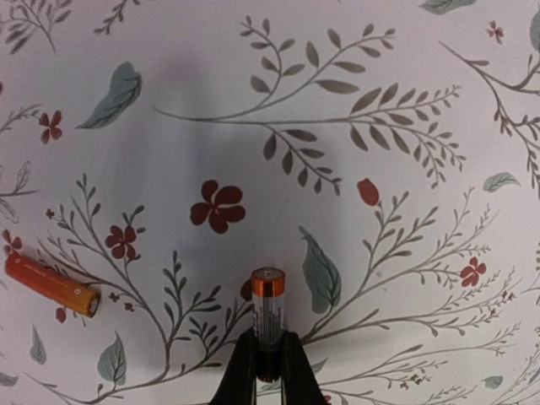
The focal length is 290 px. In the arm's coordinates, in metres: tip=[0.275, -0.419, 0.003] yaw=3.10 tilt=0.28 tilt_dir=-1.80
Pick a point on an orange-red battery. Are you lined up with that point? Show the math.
Orange-red battery: pixel (70, 294)
Going straight down, the gripper lands at: (268, 347)
Gap right in the picture: about -0.071 m
Gap up in the picture: about 0.019 m
Picture right, in the arm's axes = (cos(yaw), sin(yaw)) = (cos(3.10), sin(3.10)) = (-0.999, 0.042)
Picture up, in the arm's axes = (-sin(yaw), cos(yaw)) = (-0.042, -0.999)
Move = gap right * picture right + gap up * picture up = -0.071 * (-0.999, 0.042) + 0.019 * (-0.042, -0.999) = (0.070, -0.022) m
Target = tip + move = (0.275, -0.419) + (0.070, -0.022) = (0.345, -0.441) m
Length of the move = sqrt(0.070^2 + (-0.022)^2) = 0.073 m
Lined up (within 0.02 m)? 0.073 >= 0.02, so no
